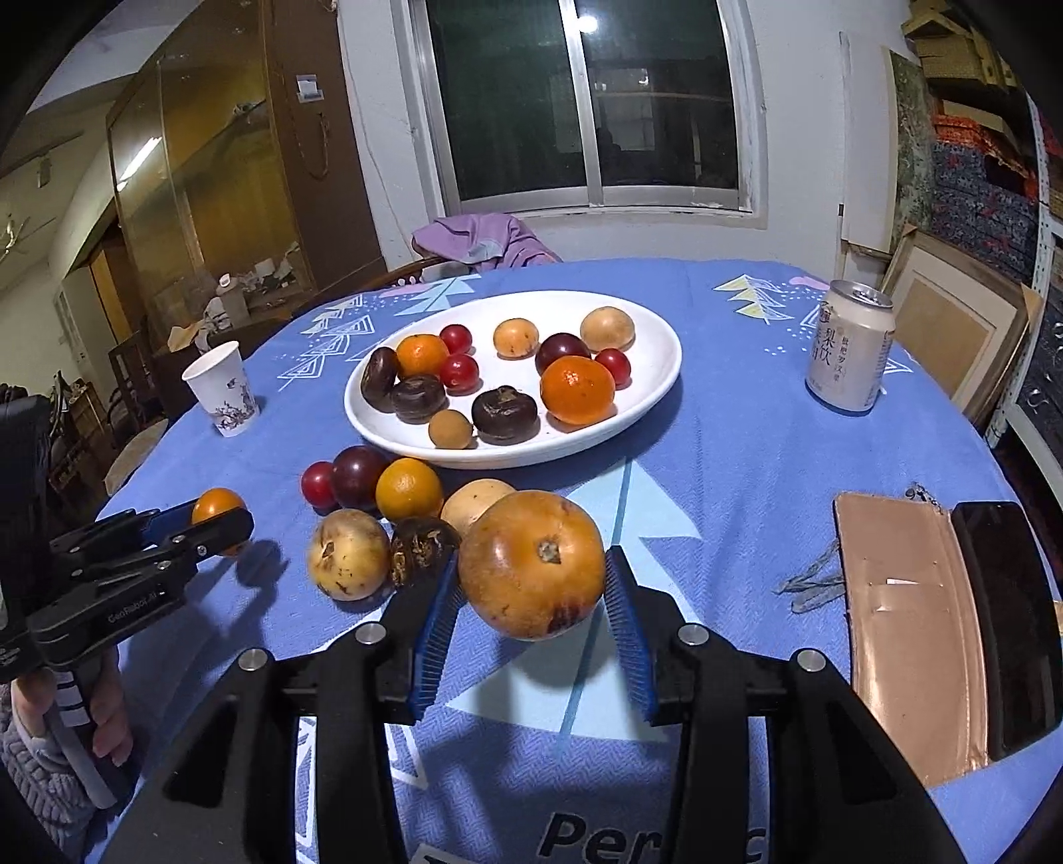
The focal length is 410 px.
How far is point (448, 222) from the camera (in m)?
1.05
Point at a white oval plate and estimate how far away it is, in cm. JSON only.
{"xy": [655, 355], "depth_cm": 29.7}
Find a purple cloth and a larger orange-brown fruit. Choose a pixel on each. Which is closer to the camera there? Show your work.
Purple cloth: pixel (485, 241), depth ≈ 101.5 cm
Larger orange-brown fruit: pixel (533, 556), depth ≈ 10.6 cm
Comparison: 10.6 < 101.5
Closer to the camera: larger orange-brown fruit
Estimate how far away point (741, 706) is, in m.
0.05
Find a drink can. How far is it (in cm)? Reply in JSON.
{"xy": [854, 334], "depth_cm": 20.7}
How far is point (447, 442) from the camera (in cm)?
23.8
